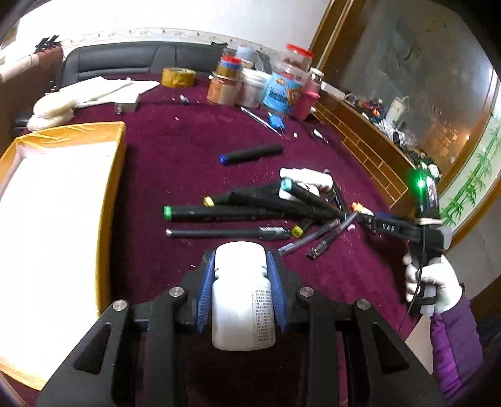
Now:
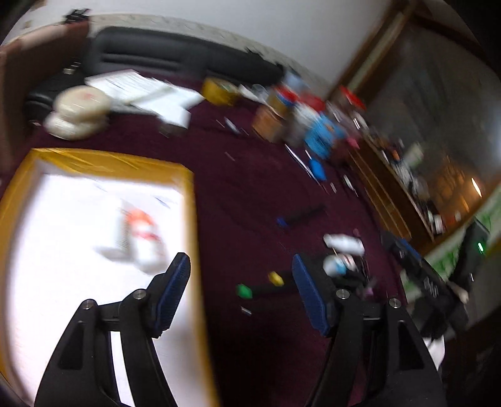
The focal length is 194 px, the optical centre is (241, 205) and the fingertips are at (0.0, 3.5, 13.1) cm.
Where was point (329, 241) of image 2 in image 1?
[284, 173]
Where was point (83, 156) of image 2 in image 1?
[48, 133]
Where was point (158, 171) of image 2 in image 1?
[101, 129]
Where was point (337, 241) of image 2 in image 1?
[293, 173]
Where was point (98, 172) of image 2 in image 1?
[59, 143]
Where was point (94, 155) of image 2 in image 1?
[55, 130]
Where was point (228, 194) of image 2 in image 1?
[167, 143]
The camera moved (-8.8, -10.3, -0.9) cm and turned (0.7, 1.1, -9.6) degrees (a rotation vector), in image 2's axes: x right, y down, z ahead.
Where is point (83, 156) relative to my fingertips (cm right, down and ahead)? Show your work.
In image 1: (48, 133)
Lens distortion: too large to triangulate
Estimated depth ~ 17.5 cm
Right of the camera ~ -19.6 cm
Down from the camera ~ -6.1 cm
Offset = (right, down, depth) - fingertips = (-19.6, -6.1, 17.5) - (0.0, 3.5, 13.1) = (-19.6, -9.6, 4.4) cm
Is that point where the fingertips would close? no
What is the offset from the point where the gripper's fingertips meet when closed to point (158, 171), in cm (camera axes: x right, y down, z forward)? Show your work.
In image 1: (101, 129)
Lens distortion: too large to triangulate
Estimated depth ~ 22.6 cm
Right of the camera ~ -10.5 cm
Down from the camera ~ -4.4 cm
Offset = (right, down, depth) - fingertips = (-10.5, -4.4, 22.6) - (0.0, 3.5, 13.1) = (-10.5, -7.9, 9.5) cm
Is that point where the fingertips would close? no
